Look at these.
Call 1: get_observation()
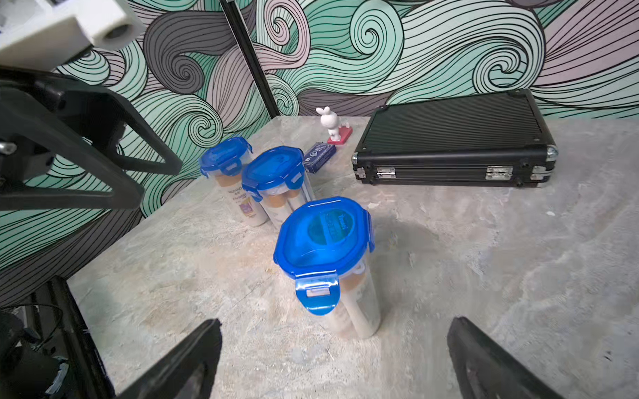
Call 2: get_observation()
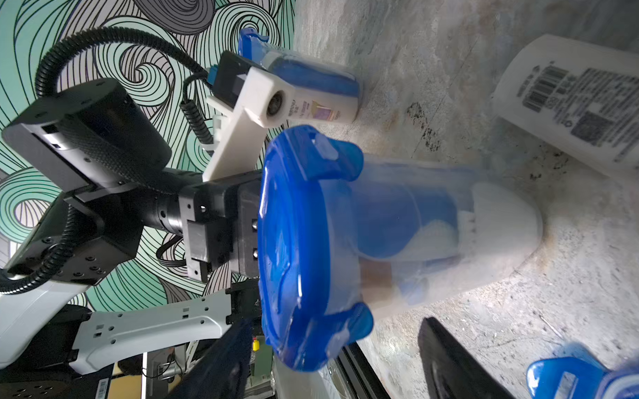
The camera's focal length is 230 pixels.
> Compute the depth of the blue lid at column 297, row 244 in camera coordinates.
Roughly 7.2 centimetres from the viewpoint.
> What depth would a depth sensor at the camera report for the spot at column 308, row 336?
Roughly 7.6 centimetres from the viewpoint.
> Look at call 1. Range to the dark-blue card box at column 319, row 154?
Roughly 55.6 centimetres from the viewpoint.
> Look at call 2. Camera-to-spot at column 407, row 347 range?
Maybe 22.7 centimetres.
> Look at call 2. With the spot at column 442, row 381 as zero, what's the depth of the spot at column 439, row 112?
The gap is 11.4 centimetres.
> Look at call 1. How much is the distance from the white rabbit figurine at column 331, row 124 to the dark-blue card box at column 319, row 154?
That's roughly 7.3 centimetres.
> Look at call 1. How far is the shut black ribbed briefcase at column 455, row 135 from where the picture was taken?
38.0 centimetres, roughly.
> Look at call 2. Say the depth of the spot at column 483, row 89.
About 15.9 centimetres from the camera.
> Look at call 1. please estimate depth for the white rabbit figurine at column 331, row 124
Maybe 54.8 centimetres.
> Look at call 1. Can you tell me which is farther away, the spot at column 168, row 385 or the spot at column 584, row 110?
The more distant is the spot at column 584, row 110.
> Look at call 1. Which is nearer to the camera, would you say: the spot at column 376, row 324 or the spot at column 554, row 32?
Should be the spot at column 376, row 324.
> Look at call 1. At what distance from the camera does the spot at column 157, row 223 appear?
That's 58.5 centimetres.
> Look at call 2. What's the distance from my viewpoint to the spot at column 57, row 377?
31.8 centimetres, roughly.
